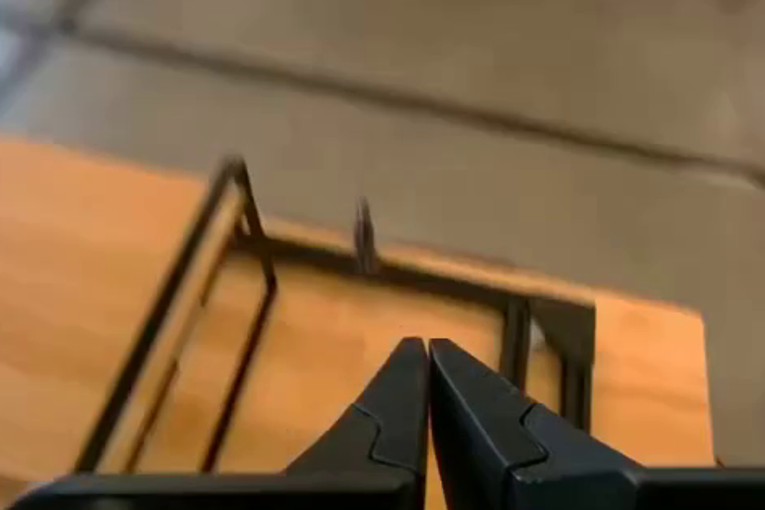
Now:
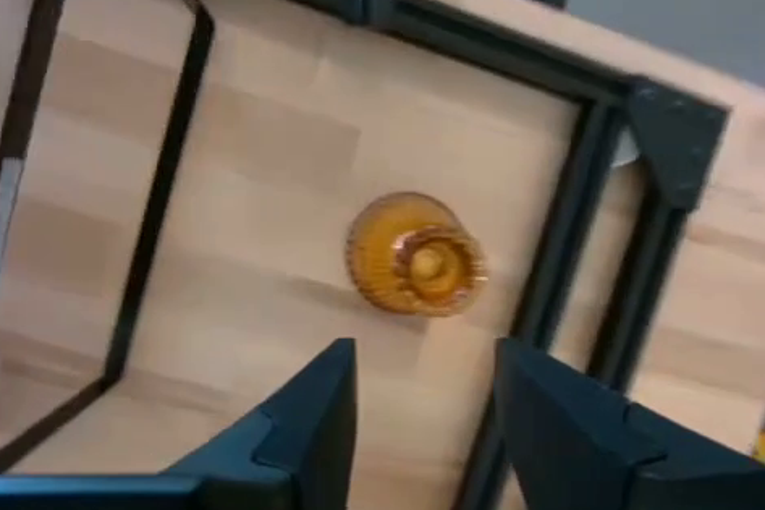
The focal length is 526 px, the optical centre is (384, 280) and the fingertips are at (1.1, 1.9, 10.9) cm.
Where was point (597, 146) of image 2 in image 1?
[517, 336]
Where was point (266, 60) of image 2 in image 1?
[307, 306]
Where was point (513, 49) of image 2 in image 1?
[456, 283]
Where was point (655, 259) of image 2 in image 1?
[576, 402]
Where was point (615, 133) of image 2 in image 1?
[527, 327]
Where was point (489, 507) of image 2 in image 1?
out of view
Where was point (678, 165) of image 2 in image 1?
[572, 340]
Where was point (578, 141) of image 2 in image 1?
[505, 334]
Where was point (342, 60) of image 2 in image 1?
[354, 301]
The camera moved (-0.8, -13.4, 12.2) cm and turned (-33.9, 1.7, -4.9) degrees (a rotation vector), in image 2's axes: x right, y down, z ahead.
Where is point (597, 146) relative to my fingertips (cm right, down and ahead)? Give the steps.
Same point in image 1: (517, 336)
Lens distortion: small
Without the rotation = (517, 336) rotated by (33.9, -1.7, 4.9) degrees = (523, 16)
Disparity in y = 16 − 146 = -130 px
Pixels from centre = 16 − 280 = -264 px
Depth = (focal length × move down − pixels from centre × move ahead) / disparity = (526 × (-13.4) − (-264) × 12.2) / (-130) = (-7048.4 − (-3220.8)) / (-130) = -3827.6 / (-130) = 29.4 cm
Right of the camera = (x − centre x) × depth / focal length = (597 − 384) × 29.4 / 526 = 11.9 cm
Down from the camera = (y − centre y) × depth / focal length = (146 − 280) × 29.4 / 526 = -7.5 cm
From the fingertips = (right, down, depth) − fingertips = (11.9, -7.5, 29.4) − (1.1, 1.9, 10.9) = (10.8, -9.4, 18.5) cm
Would the fingertips close on that exact spot? no
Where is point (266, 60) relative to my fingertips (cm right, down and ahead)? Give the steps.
Same point in image 1: (307, 306)
Lens distortion: small
Without the rotation = (307, 306) rotated by (33.9, -1.7, 4.9) degrees = (289, -47)
Disparity in y = -47 − 60 = -107 px
Pixels from centre = -47 − 280 = -327 px
Depth = (focal length × move down − pixels from centre × move ahead) / disparity = (526 × (-13.4) − (-327) × 12.2) / (-107) = (-7048.4 − (-3989.4)) / (-107) = -3059 / (-107) = 28.6 cm
Right of the camera = (x − centre x) × depth / focal length = (266 − 384) × 28.6 / 526 = -6.4 cm
Down from the camera = (y − centre y) × depth / focal length = (60 − 280) × 28.6 / 526 = -12.0 cm
From the fingertips = (right, down, depth) − fingertips = (-6.4, -12.0, 28.6) − (1.1, 1.9, 10.9) = (-7.5, -13.9, 17.7) cm
Would the fingertips close on that exact spot? no
